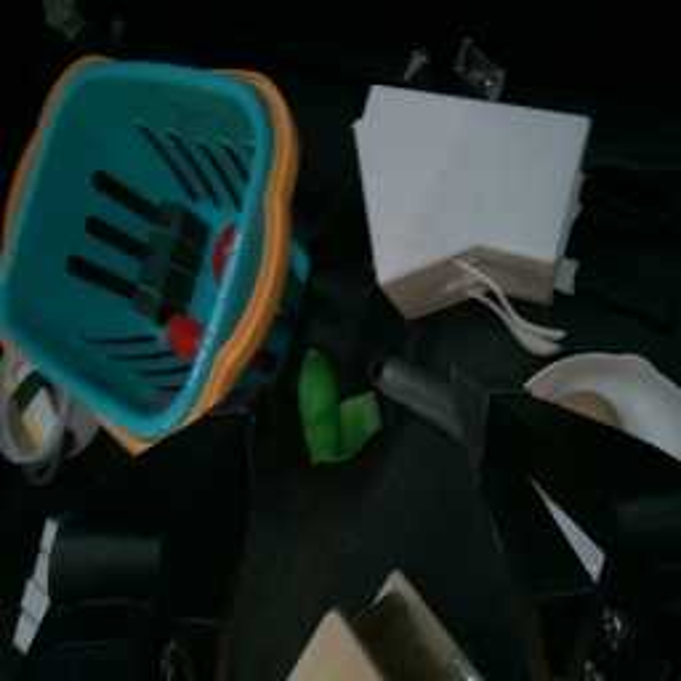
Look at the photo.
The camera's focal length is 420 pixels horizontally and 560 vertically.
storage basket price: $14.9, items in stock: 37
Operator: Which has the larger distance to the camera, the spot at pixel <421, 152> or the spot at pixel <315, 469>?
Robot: The spot at pixel <315, 469>.
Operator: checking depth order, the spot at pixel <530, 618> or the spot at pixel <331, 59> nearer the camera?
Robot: The spot at pixel <530, 618>.
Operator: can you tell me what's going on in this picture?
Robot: a dim view from above a dark surface shows a gripper's black jaws near a teal and orange basket, a white box-like object, a bright green item and a white bowl.
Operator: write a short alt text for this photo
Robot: assorted household items and a basket on a dark surface, seen past black gripper jaws.
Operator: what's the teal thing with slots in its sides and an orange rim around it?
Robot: a plastic basket
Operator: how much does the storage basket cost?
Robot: $14.9
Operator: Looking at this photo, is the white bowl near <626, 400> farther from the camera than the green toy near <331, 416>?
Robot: No.
